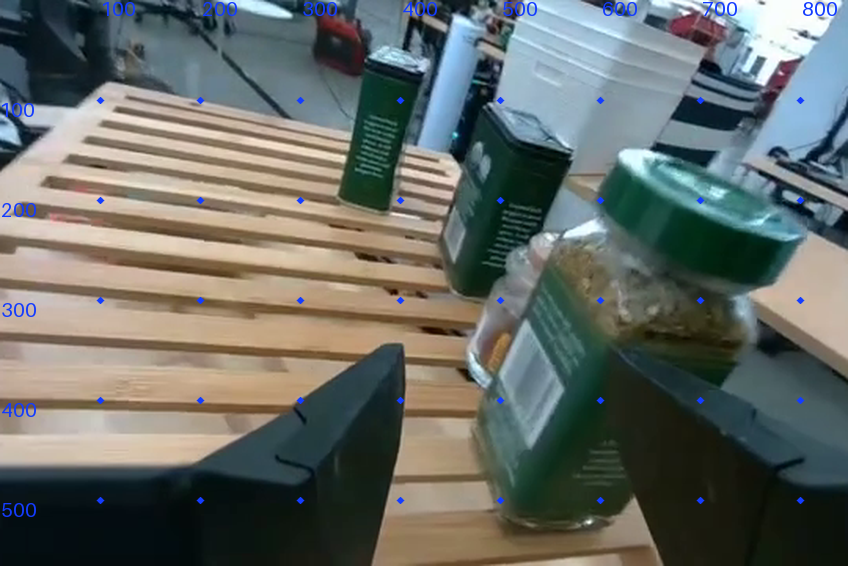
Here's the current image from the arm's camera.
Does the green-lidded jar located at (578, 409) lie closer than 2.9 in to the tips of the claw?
yes
